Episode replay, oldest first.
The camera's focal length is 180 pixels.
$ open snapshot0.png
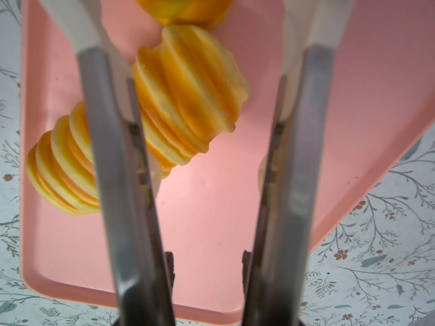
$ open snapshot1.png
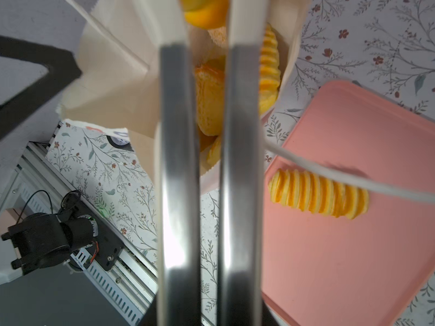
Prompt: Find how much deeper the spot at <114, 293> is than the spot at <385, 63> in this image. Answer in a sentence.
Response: It's 0.081 meters deeper.

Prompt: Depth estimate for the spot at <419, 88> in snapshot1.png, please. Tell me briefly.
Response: Depth: 0.312 meters.

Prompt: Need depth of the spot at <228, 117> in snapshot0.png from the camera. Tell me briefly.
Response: Roughly 0.105 meters.

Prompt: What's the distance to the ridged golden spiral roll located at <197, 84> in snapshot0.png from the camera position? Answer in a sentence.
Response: I'd say 0.089 meters.

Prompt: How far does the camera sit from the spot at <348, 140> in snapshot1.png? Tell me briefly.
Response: Maybe 0.324 meters.

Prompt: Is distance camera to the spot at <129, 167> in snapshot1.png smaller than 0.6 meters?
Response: yes

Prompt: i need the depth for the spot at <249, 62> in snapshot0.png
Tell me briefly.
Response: About 0.120 meters from the camera.

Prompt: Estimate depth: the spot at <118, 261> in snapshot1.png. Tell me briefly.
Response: Close to 0.412 meters.

